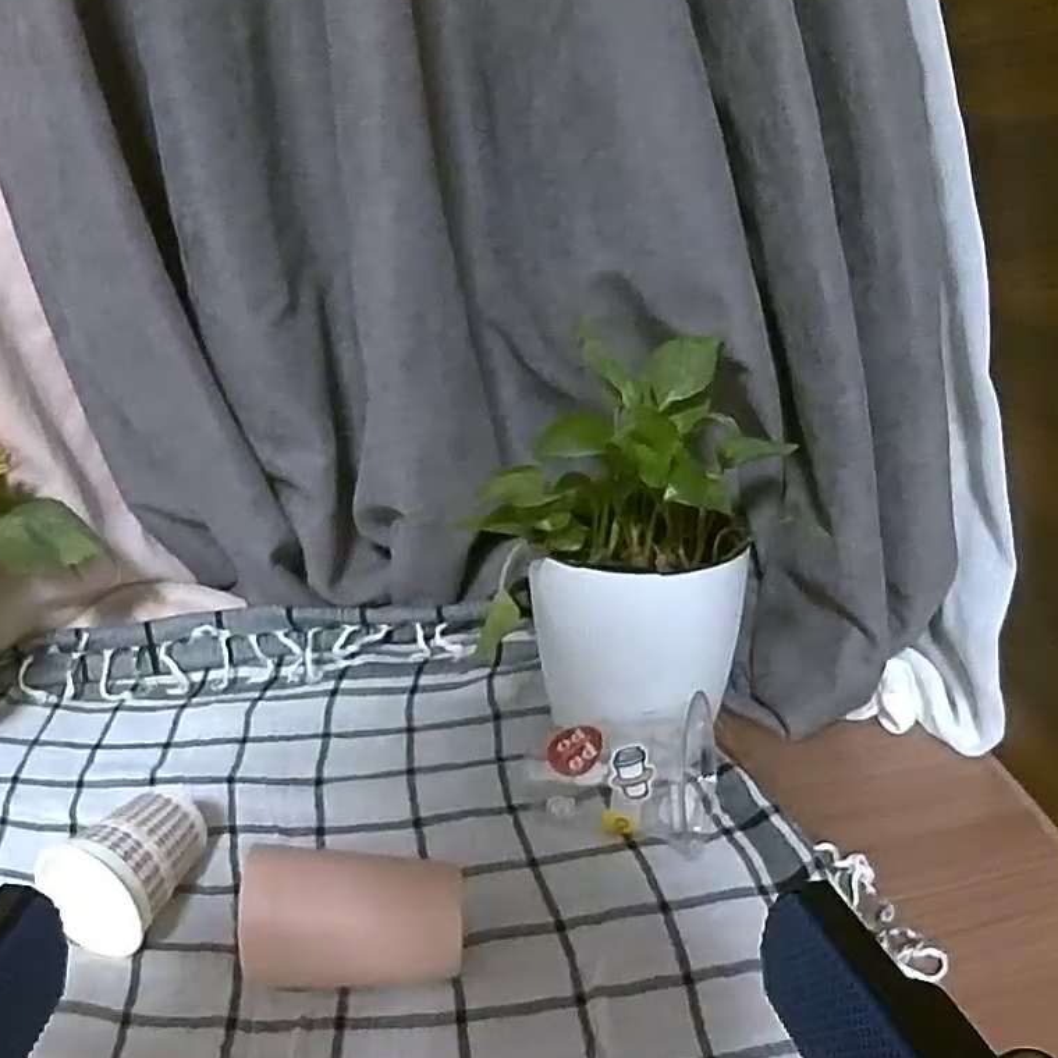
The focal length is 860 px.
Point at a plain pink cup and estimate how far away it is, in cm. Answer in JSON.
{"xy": [319, 919], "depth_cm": 38.3}
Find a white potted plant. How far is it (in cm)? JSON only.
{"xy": [675, 561], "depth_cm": 50.0}
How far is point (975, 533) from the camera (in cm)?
49.9
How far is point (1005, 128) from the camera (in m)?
0.365
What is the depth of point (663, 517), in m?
0.502
